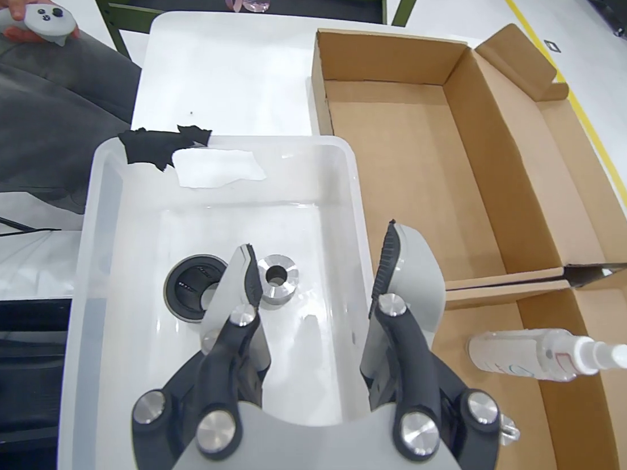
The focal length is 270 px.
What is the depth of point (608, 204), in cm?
39.0
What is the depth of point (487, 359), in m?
0.26
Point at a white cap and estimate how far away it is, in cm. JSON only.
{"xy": [597, 355], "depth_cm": 16.6}
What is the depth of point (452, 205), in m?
0.34
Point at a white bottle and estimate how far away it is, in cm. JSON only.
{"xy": [557, 355], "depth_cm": 18.8}
